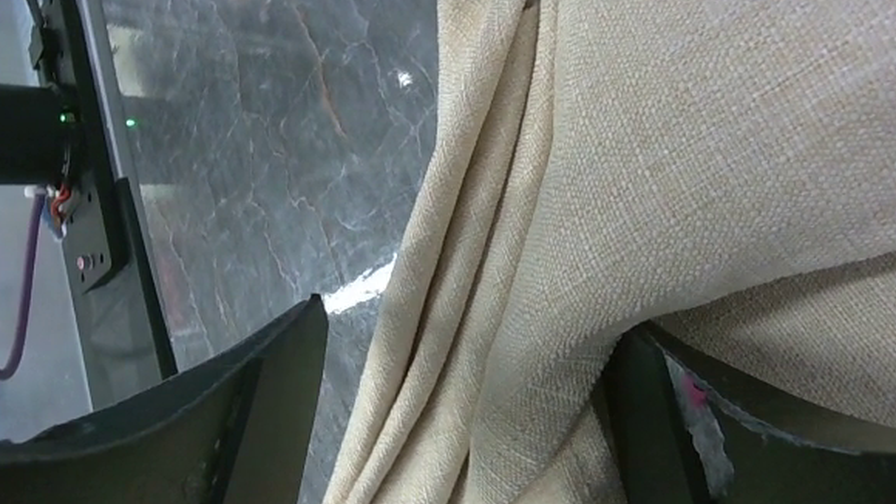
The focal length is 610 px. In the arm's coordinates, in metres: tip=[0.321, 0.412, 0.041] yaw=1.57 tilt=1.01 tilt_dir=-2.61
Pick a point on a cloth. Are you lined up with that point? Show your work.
Cloth: pixel (703, 87)
Where the gripper would land, going straight down: (479, 314)
Offset right in the image ≈ 0.060 m
Offset up in the image ≈ 0.048 m
Image right, in the arm's axes = (cos(yaw), sin(yaw)) = (cos(1.57), sin(1.57)) = (0.001, 1.000)
Image up, in the arm's axes = (-sin(yaw), cos(yaw)) = (-1.000, 0.001)
Move = offset right · image right + offset up · image up = 0.060 · (0.001, 1.000) + 0.048 · (-1.000, 0.001) = (-0.048, 0.060) m
New position = tip + move = (0.321, 0.412) + (-0.048, 0.060) = (0.273, 0.472) m
Distance to move = √((-0.048)² + 0.060²) = 0.077 m
Lined up (within 0.02 m)? 0.077 ≥ 0.02, so no
